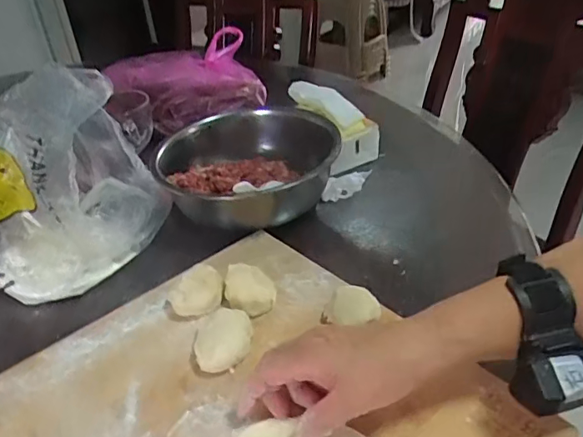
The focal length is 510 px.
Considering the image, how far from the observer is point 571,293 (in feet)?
1.131

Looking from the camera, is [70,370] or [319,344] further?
[70,370]

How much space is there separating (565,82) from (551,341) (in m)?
0.728

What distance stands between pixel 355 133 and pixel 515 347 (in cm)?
39.5

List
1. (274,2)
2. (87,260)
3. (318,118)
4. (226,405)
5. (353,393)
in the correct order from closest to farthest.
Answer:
(353,393) → (226,405) → (87,260) → (318,118) → (274,2)

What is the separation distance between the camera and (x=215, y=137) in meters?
0.700

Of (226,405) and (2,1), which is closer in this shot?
(226,405)

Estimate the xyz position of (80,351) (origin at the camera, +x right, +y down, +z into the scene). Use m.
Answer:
(-0.185, 0.117, 0.445)

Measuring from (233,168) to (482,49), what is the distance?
657 mm

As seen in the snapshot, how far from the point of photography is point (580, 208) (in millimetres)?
999

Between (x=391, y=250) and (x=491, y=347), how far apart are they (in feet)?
0.741

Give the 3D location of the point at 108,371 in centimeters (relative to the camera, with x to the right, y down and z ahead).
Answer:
(-15.3, 12.8, 42.4)

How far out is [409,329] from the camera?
0.346 meters

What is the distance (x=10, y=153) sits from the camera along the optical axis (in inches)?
23.30

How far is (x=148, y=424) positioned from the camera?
0.380 m

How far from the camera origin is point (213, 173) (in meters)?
0.636

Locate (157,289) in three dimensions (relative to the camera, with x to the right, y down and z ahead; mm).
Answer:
(-134, 71, 507)

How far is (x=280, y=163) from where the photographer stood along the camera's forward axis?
67.8 centimetres

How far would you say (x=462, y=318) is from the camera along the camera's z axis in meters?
0.345

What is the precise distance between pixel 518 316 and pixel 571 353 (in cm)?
4.0

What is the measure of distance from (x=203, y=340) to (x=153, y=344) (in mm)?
58

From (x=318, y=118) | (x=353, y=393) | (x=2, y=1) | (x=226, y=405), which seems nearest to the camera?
(x=353, y=393)

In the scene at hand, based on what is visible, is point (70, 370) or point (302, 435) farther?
point (70, 370)
